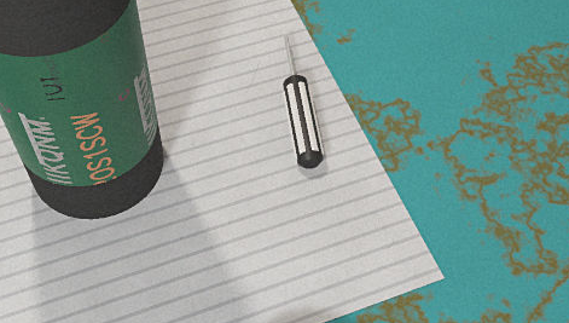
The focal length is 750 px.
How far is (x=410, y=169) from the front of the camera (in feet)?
1.670

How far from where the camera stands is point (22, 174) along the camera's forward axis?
1.629 ft

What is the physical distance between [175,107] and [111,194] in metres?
0.096

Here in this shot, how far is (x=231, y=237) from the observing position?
47.6 centimetres

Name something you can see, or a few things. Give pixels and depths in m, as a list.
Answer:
- screwdriver (301,117): 0.507 m

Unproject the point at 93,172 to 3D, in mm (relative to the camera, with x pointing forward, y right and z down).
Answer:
(437, -111, 6)

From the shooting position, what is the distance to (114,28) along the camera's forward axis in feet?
1.197

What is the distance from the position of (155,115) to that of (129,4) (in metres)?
0.102

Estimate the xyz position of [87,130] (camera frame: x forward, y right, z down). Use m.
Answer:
(0.404, -0.106, -0.017)

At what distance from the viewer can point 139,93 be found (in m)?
0.420

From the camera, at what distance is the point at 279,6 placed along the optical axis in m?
0.589

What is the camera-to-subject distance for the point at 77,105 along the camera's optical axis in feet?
1.266

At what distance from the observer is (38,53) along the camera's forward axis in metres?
0.349
